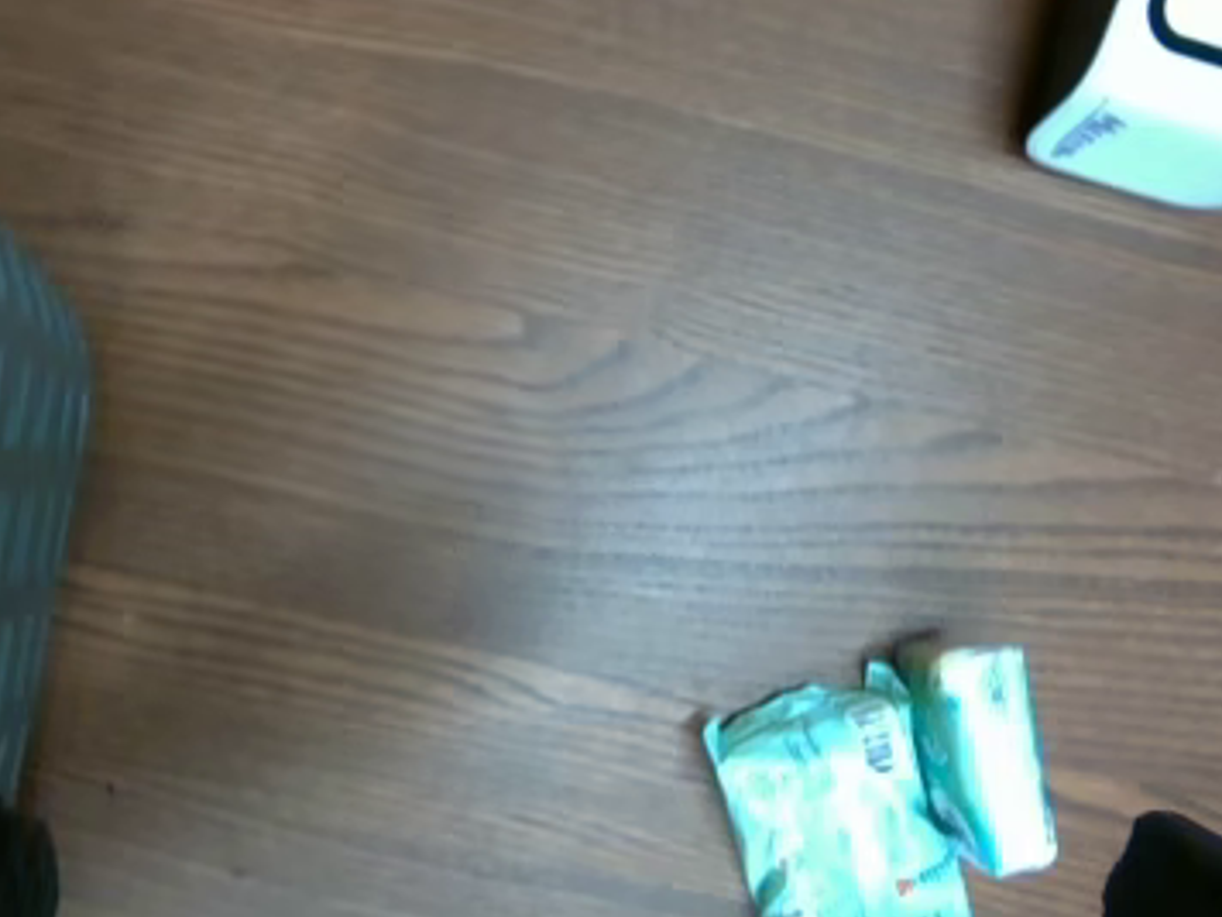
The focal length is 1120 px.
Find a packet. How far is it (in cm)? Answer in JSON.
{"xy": [849, 860], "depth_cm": 38.5}
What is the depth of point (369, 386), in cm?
40.3
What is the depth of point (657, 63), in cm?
41.8
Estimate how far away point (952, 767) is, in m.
0.377
